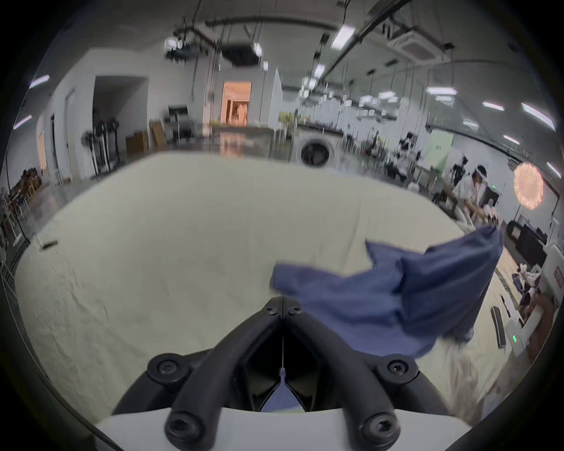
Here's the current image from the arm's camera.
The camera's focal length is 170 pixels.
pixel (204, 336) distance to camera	7.0 in
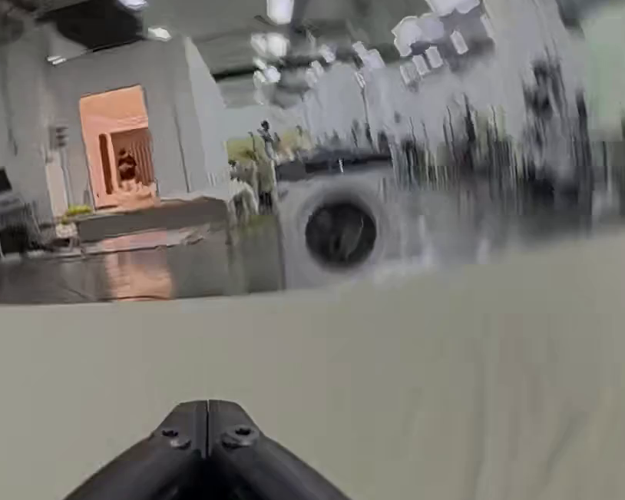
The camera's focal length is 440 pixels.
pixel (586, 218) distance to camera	156.4 in
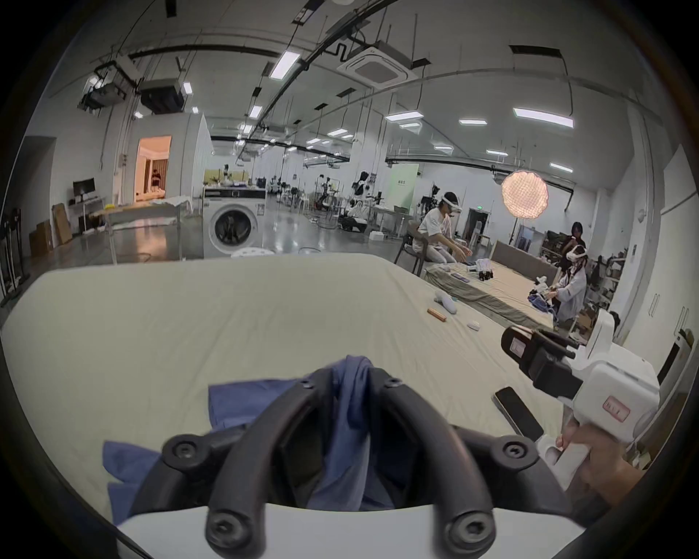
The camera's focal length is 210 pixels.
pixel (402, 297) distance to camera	27.9 in
